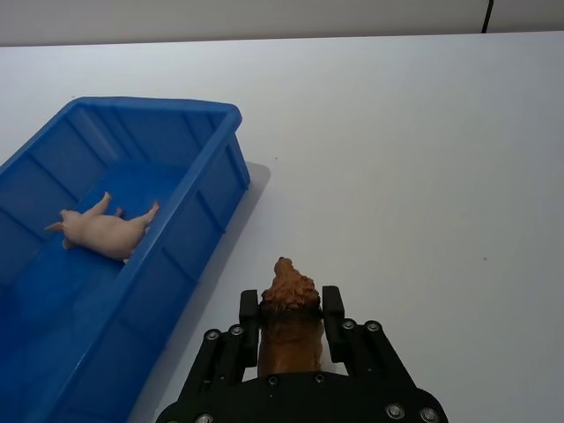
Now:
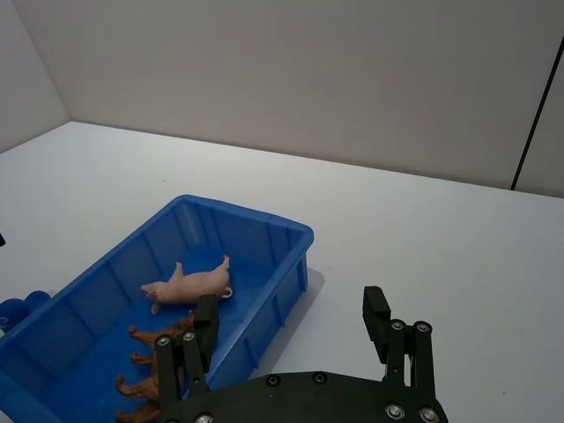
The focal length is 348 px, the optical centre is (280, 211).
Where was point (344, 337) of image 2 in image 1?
[297, 232]
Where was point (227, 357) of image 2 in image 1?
[136, 278]
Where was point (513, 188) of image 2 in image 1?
[484, 30]
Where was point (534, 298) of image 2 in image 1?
[513, 149]
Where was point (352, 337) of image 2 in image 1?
[306, 230]
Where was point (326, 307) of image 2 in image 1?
[274, 202]
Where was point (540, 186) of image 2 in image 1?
[516, 21]
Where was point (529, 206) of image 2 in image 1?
[503, 48]
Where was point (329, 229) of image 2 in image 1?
[271, 115]
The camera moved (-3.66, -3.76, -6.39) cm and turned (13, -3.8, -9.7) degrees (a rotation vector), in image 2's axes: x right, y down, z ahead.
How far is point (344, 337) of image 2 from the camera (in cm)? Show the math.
Match in image 1: (297, 232)
Lens distortion: small
Without the rotation = (297, 232) rotated by (-13, 3.8, 9.7) degrees = (311, 319)
Parallax in x = 311 - 344 = -33 px
Pixels from centre = 311 - 280 = 31 px
Depth = (focal length * move right - pixels from centre * move ahead) / parallax = (348 * (-3.66) - 31 * (-6.39)) / (-33) = (-1273.68 - (-198.09)) / (-33) = -1075.59 / (-33) = 32.6 cm
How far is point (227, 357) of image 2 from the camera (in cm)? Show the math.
Match in image 1: (136, 278)
Lens distortion: small
Without the rotation = (136, 278) rotated by (-13, 3.8, 9.7) degrees = (138, 337)
Parallax in x = 138 - 227 = -89 px
Pixels from centre = 138 - 280 = -142 px
Depth = (focal length * move right - pixels from centre * move ahead) / parallax = (348 * (-3.66) - (-142) * (-6.39)) / (-89) = (-1273.68 - 907.38) / (-89) = -2181.06 / (-89) = 24.5 cm
